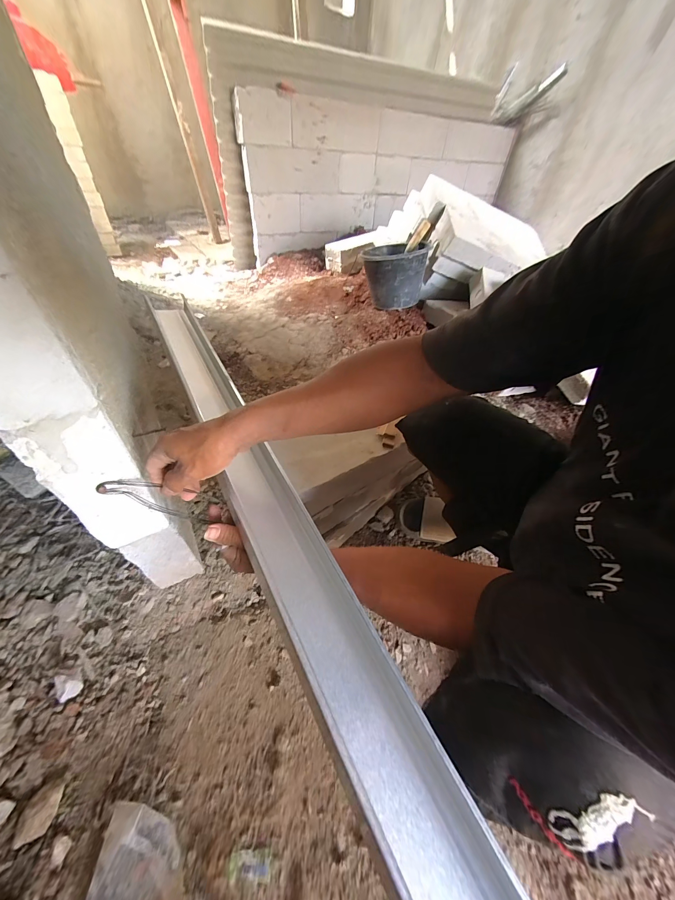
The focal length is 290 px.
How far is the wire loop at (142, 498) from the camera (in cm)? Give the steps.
Edges: (95, 486), (209, 521)
Physical size ~ 14.0 cm
Size in the image = sqrt((209 - 95)**2 + (521 - 486)**2) = 119 px
Depth = focal length * physical size / size in the image = 290 * 14.0 / 119 = 34.1 cm
